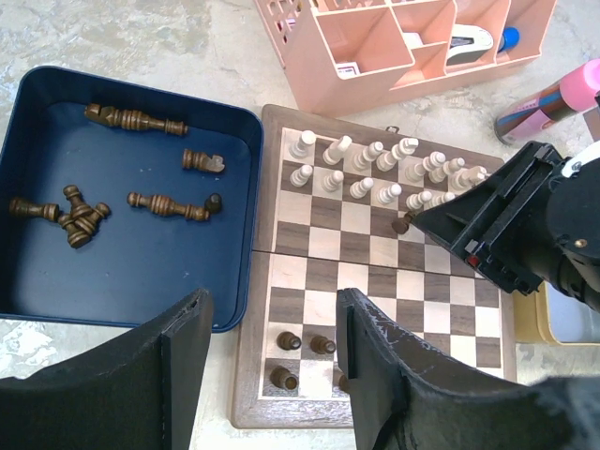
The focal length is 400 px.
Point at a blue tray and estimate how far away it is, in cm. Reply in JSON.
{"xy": [111, 283], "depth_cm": 32.9}
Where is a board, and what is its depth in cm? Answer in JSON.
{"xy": [328, 247], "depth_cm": 37.1}
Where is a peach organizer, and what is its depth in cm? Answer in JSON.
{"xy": [325, 33], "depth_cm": 37.3}
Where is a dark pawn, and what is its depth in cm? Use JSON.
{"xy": [213, 205], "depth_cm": 35.2}
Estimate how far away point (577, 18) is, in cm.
60.8
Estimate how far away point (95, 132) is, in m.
0.348
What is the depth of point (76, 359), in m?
0.082
